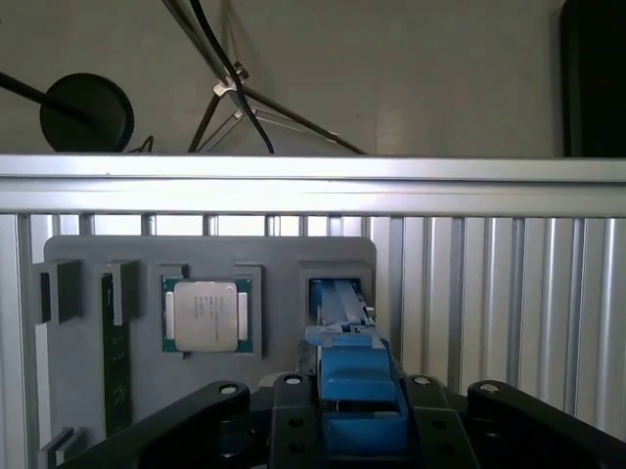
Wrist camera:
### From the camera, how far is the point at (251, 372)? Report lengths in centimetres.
24.4

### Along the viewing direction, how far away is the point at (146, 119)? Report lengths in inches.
42.1

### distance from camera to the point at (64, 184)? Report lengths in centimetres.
24.7

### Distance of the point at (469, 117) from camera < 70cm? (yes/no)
no

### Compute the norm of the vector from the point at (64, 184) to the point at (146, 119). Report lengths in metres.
0.927

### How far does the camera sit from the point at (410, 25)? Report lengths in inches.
43.1

